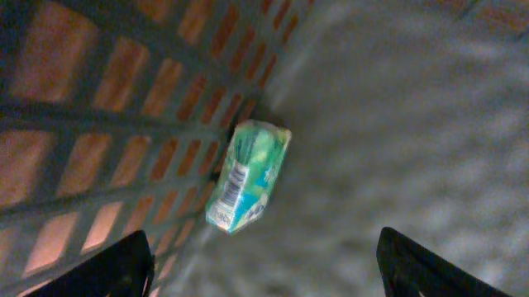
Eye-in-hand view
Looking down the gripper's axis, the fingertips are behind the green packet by three inches.
